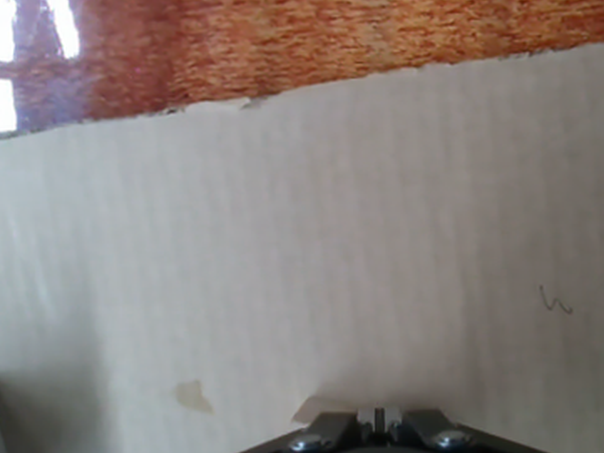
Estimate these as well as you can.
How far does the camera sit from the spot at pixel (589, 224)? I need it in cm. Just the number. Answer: 23.7
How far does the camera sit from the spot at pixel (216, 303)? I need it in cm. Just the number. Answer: 28.2
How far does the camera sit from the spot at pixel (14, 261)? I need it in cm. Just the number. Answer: 30.6
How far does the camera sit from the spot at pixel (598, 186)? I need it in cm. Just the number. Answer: 23.5
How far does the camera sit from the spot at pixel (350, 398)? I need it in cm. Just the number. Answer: 27.2
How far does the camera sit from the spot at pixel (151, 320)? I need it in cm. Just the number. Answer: 29.2
